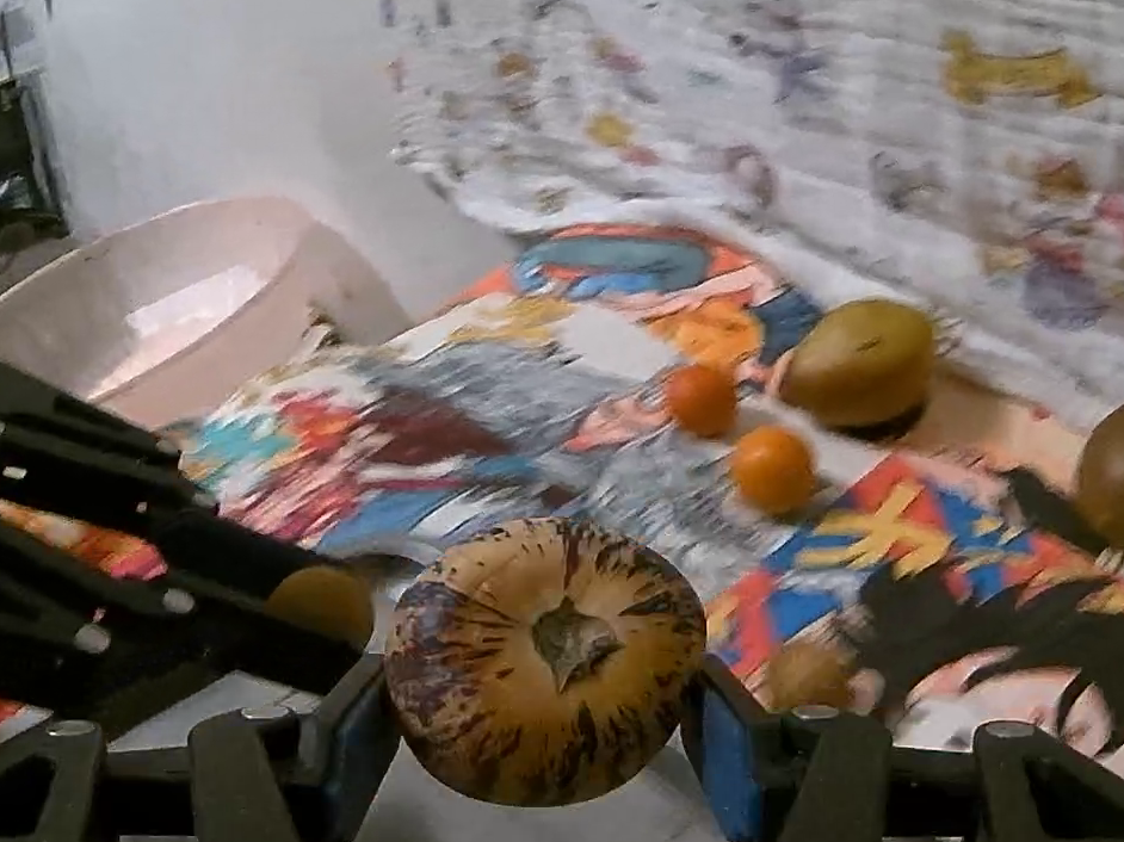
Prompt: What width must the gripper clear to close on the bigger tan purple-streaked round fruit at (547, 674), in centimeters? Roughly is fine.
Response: I'd estimate 5 centimeters.

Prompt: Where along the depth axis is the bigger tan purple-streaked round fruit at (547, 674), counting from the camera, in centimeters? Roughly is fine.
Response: It's about 12 centimeters away.

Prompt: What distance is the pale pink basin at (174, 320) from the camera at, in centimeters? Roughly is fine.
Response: The depth is 122 centimeters.

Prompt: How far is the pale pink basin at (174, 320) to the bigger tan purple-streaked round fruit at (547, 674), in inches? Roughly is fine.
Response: They're about 49 inches apart.

